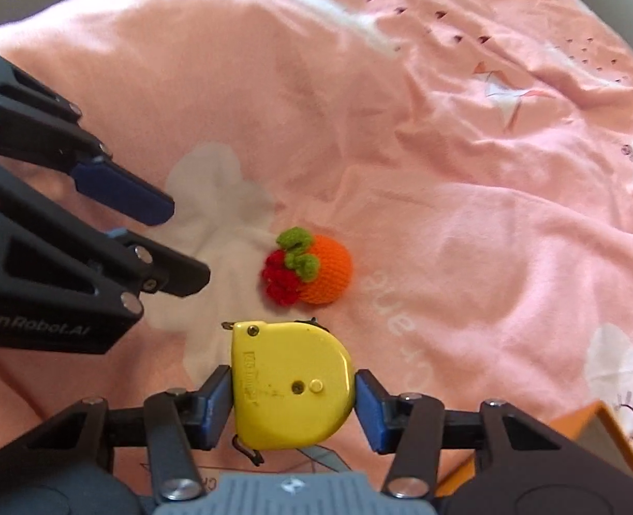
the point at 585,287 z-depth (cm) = 26
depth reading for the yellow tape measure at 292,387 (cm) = 14
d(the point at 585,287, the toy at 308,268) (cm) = 23
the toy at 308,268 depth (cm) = 21
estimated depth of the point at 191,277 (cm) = 15
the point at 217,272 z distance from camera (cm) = 23
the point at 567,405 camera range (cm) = 22
